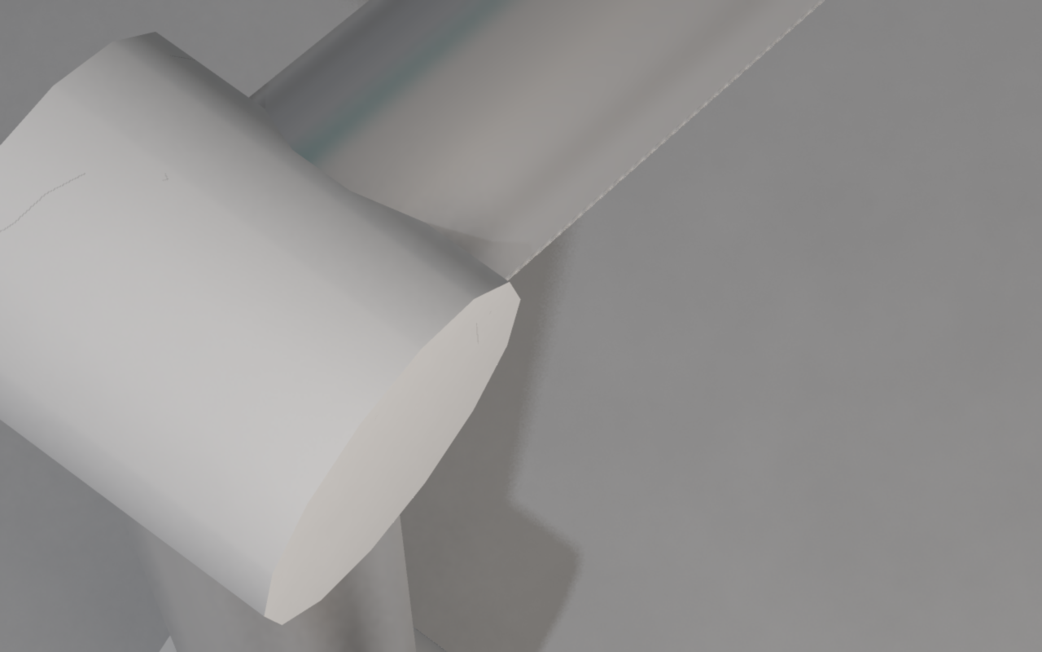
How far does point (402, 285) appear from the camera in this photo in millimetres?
724

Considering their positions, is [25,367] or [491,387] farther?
[491,387]

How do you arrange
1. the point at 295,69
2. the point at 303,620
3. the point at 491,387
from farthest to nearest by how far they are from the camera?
1. the point at 491,387
2. the point at 303,620
3. the point at 295,69

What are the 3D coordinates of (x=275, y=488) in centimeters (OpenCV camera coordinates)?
(-5.3, 3.5, 71.2)

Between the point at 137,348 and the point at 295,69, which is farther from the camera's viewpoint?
the point at 295,69

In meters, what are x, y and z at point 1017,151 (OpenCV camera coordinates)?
(0.219, -0.077, 1.461)

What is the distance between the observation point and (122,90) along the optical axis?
73.9 cm

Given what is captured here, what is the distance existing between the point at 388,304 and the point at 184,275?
0.045 meters

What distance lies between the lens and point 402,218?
2.449 feet

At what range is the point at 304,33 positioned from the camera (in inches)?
58.01

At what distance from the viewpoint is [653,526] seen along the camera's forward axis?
54.89 inches

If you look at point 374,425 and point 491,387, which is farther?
point 491,387

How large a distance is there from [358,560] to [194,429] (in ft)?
0.281

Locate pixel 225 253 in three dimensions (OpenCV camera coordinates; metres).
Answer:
(-0.064, -0.016, 0.720)

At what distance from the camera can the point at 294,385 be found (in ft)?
2.331

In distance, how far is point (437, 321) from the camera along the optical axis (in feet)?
2.361

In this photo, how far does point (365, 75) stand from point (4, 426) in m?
0.675

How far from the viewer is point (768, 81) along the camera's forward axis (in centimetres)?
147.0

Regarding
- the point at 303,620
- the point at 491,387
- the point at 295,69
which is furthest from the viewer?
the point at 491,387

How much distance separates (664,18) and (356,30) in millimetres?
74

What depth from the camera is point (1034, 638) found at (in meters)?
1.381

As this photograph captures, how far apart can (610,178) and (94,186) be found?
0.135m

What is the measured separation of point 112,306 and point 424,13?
0.360ft
